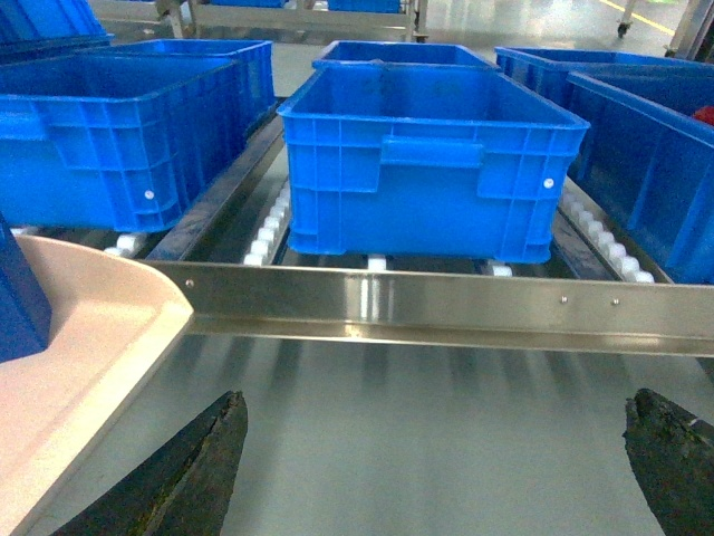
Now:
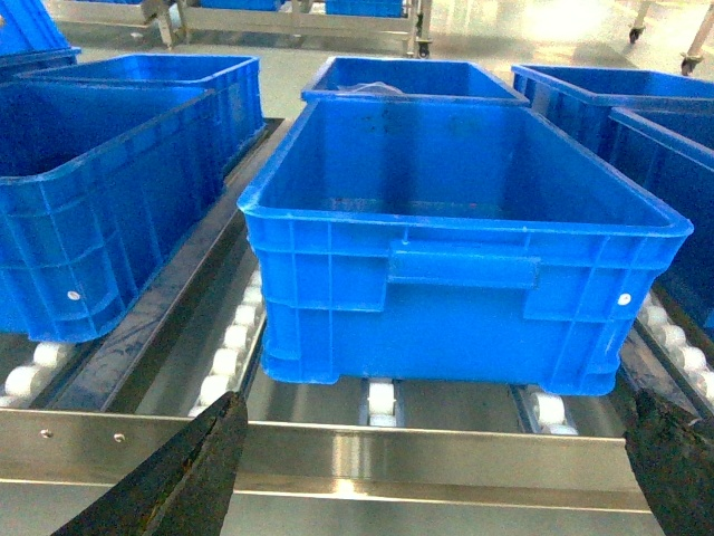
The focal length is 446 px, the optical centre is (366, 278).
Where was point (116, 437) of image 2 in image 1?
[187, 283]
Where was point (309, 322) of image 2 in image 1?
[325, 203]
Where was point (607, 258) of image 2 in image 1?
[532, 148]
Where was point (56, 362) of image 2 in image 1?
[133, 249]
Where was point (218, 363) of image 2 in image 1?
[254, 248]
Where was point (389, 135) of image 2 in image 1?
[385, 97]
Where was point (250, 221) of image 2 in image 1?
[285, 122]
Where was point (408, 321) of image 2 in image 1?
[395, 201]
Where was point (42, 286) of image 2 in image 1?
[129, 184]
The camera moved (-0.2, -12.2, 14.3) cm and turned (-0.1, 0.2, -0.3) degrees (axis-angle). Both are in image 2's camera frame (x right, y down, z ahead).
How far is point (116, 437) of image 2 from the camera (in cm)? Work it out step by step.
In image 1: (187, 283)
Lens distortion: small
Without the rotation = (187, 283) rotated by (0.1, -0.2, 0.3) degrees = (185, 281)
Shift in y = 281 − 437 = -156 px
Pixels from centre = 281 − 278 = 3 px
Depth = (focal length × move down − pixels from centre × move ahead) / shift = (446 × (-12.2) − 3 × 14.3) / (-156) = (-5441.2 − 42.9) / (-156) = -5484.1 / (-156) = 35.2 cm
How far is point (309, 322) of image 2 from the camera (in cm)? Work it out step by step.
In image 1: (325, 203)
Lens distortion: small
Without the rotation = (325, 203) rotated by (0.1, -0.2, 0.3) degrees = (324, 202)
Shift in y = 202 − 322 = -120 px
Pixels from centre = 202 − 278 = -76 px
Depth = (focal length × move down − pixels from centre × move ahead) / shift = (446 × (-12.2) − (-76) × 14.3) / (-120) = (-5441.2 − (-1086.8)) / (-120) = -4354.4 / (-120) = 36.3 cm
